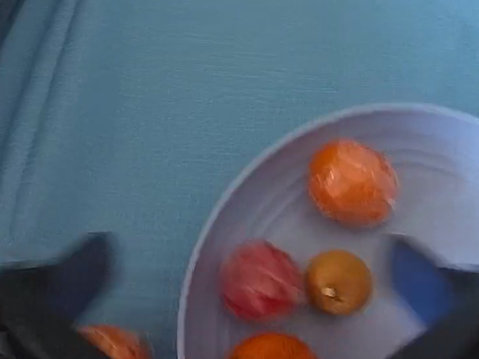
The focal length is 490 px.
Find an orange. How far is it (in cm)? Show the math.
Pixel: (355, 186)
Edge pixels: (310, 164), (393, 202)
Size in pixels = √((393 - 310)² + (202 - 164)²) = 91 px
Real size ≈ 3.9 cm
Depth = focal length × real size / size in pixels = 490 × 3.9 / 91 = 21.0 cm
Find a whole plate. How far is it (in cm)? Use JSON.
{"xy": [478, 201], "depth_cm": 21.3}
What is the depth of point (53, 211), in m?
0.20
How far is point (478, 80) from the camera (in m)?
0.26
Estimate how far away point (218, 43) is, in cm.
25.7
